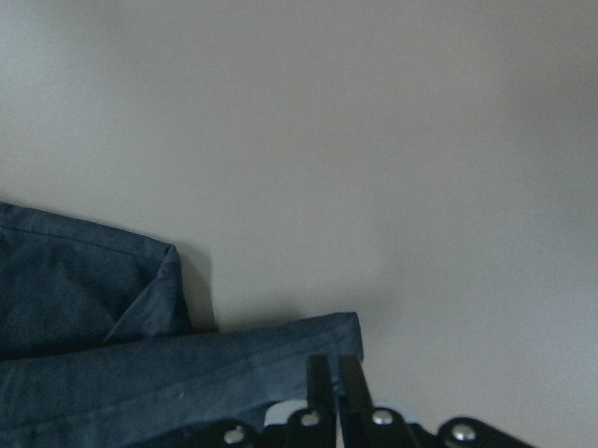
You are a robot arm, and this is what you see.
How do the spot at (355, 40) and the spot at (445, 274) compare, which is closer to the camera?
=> The spot at (445, 274).
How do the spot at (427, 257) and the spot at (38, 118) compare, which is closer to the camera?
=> The spot at (427, 257).
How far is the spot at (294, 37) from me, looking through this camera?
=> 32.7 centimeters.
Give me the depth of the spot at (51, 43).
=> 33.2 centimeters.
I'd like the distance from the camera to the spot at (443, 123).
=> 29.7 centimeters.
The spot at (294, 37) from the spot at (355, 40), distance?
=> 4.6 centimeters.
